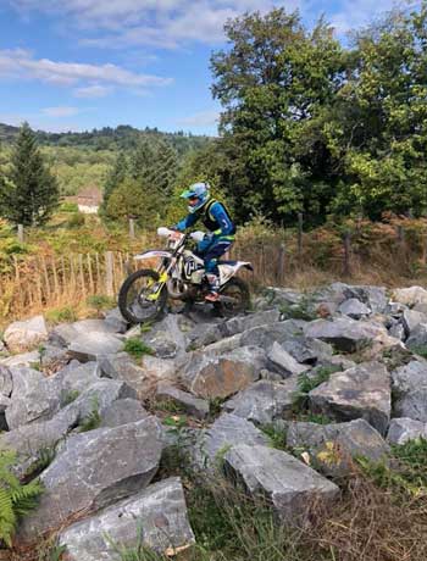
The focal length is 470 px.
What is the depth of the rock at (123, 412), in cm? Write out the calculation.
Endpoints: (98, 425), (148, 412)
Actual size ~ 33.9 cm
Apparent size = sqrt((148 - 98)**2 + (425 - 412)**2) = 52 px
Depth = focal length * actual size / apparent size = 470 * 33.9 / 52 = 306.4 cm
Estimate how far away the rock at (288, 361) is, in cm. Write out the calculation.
Endpoints: (270, 346), (303, 373)
Actual size ~ 36.9 cm
Apparent size = sqrt((303 - 270)**2 + (373 - 346)**2) = 43 px
Depth = focal length * actual size / apparent size = 470 * 36.9 / 43 = 403.3 cm
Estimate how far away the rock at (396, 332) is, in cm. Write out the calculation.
Endpoints: (400, 323), (400, 340)
Actual size ~ 18.6 cm
Apparent size = 340 - 323 = 17 px
Depth = focal length * actual size / apparent size = 470 * 18.6 / 17 = 514.2 cm
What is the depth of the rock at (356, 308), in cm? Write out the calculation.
Endpoints: (340, 304), (370, 313)
Actual size ~ 37.0 cm
Apparent size = sqrt((370 - 340)**2 + (313 - 304)**2) = 31 px
Depth = focal length * actual size / apparent size = 470 * 37.0 / 31 = 561.0 cm
